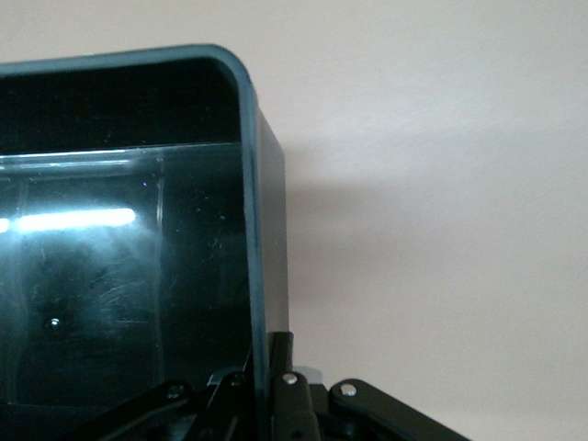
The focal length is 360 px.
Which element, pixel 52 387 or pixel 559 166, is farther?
pixel 559 166

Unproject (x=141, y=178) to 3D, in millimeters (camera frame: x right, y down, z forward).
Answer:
(-96, -27, 219)

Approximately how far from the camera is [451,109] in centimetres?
30.8

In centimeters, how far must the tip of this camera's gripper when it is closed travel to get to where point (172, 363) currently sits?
9.5

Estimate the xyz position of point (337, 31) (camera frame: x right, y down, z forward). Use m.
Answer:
(0.036, -0.167, 0.309)

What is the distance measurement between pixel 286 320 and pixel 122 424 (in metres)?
0.098

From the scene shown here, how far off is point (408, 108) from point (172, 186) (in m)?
0.214

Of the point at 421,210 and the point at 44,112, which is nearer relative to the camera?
the point at 44,112

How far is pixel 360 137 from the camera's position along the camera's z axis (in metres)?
0.322

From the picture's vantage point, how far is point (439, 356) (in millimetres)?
345

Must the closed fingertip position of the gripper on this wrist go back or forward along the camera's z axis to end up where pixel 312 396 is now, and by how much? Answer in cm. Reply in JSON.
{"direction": "back", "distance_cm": 5.0}

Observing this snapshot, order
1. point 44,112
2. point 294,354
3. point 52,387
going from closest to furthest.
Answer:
1. point 44,112
2. point 52,387
3. point 294,354

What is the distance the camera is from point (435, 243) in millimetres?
328

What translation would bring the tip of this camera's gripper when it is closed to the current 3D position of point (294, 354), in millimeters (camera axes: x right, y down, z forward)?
(9, 76, 201)

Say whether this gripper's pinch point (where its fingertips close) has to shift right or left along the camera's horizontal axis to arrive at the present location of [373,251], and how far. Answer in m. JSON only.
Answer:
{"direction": "right", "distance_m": 0.084}

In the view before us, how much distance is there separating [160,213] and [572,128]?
33.6 centimetres

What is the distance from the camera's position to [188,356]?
22.2cm

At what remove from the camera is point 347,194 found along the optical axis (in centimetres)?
33.1

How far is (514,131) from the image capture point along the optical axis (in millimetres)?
304

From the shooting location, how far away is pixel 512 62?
0.971ft

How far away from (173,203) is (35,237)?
102 mm

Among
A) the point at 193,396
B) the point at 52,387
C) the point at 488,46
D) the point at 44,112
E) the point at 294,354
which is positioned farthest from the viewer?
the point at 294,354

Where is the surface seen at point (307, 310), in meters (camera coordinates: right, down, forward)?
(0.011, 0.089, 0.355)

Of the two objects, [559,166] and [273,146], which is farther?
[559,166]

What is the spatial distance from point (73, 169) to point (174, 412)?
185 mm

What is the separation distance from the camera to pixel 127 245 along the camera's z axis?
225mm

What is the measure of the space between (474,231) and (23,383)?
37.1 cm
